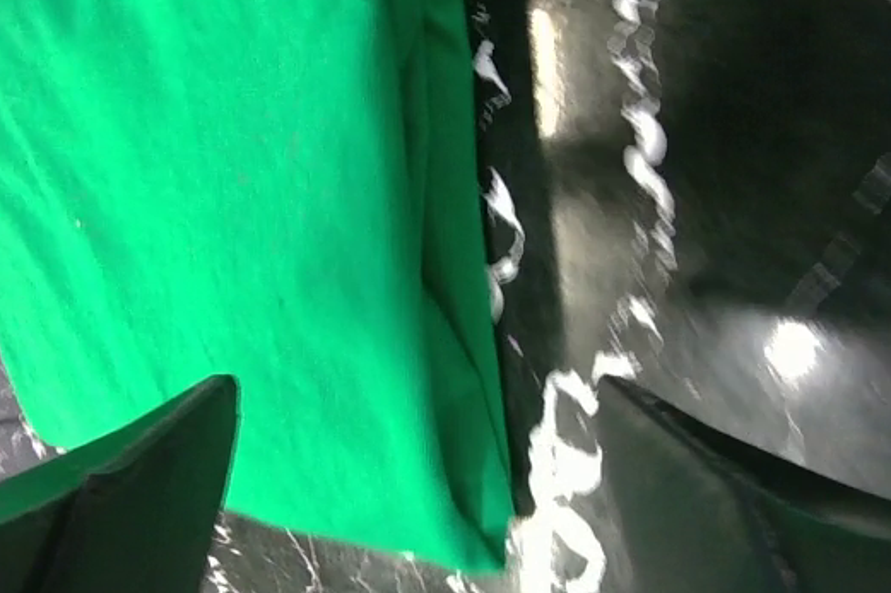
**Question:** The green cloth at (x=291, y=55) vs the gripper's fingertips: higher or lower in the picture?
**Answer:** Higher

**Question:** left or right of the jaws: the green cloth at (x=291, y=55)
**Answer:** Left

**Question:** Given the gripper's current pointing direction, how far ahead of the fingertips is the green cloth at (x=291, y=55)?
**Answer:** 0.063 meters

